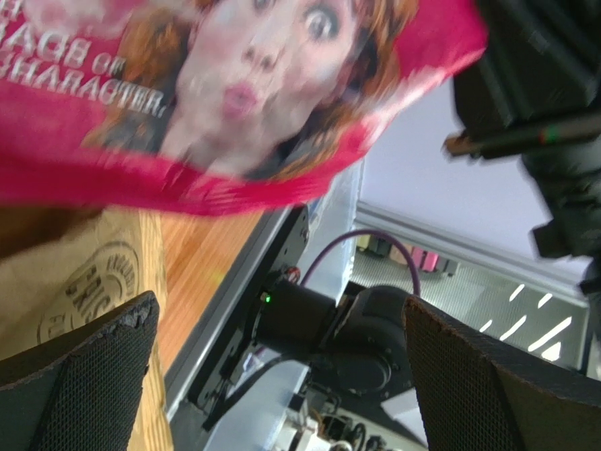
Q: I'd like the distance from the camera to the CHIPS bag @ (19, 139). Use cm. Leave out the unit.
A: 10.4
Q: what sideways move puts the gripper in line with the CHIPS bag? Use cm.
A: left: 6.2
